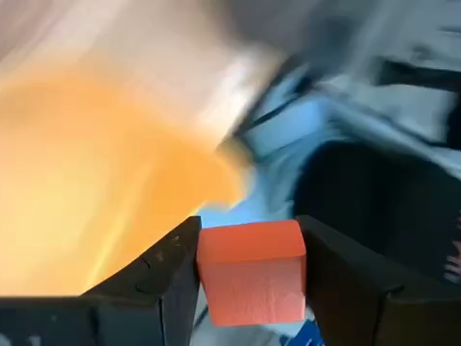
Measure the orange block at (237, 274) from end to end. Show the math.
Real size ≈ 2.8 cm
Opposite edges: (201, 277), (304, 270)
Size in pixels = sqrt((304 - 201)^2 + (277 - 270)^2) = 103 px
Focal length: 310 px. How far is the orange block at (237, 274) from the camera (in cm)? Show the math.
Distance = focal length * real size / size in pixels = 310 * 2.8 / 103 = 8.4 cm
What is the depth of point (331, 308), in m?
0.078
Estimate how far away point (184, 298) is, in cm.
7.4
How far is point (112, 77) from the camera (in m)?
0.184
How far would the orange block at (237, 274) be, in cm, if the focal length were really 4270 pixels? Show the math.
Distance = focal length * real size / size in pixels = 4270 * 2.8 / 103 = 116.1 cm
